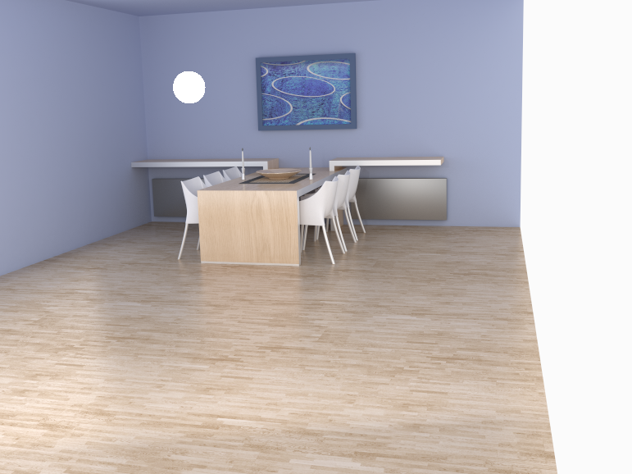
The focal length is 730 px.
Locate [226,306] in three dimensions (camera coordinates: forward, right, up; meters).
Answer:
(5.60, -0.69, -0.53)

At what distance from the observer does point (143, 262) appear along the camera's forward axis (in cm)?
721

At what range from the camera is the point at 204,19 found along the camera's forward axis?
29.8 ft

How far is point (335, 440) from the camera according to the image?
336 centimetres

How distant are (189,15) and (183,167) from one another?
6.38ft

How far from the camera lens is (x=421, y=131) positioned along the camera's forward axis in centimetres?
869

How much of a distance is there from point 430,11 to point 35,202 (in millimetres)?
4891

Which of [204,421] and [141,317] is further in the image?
[141,317]

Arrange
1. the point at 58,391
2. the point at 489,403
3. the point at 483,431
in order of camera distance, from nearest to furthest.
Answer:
the point at 483,431
the point at 489,403
the point at 58,391

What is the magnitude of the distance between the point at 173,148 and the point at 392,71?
3.03m

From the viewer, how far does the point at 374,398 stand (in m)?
3.81

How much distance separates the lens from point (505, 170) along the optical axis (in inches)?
336

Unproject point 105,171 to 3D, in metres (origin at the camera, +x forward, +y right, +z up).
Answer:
(8.58, -2.51, 0.78)

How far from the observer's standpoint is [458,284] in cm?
606

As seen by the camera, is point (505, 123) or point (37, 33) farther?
point (505, 123)

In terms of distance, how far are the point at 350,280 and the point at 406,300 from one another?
0.80 m

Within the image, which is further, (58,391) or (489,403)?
(58,391)

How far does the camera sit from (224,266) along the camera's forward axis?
22.9 feet

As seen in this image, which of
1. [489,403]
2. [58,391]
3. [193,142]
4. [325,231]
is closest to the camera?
[489,403]

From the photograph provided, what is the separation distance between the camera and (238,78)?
29.9 ft

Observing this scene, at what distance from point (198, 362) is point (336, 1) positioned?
548 centimetres

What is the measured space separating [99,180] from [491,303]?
499 cm

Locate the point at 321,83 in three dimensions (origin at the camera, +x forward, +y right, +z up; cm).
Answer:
(880, 7, 187)
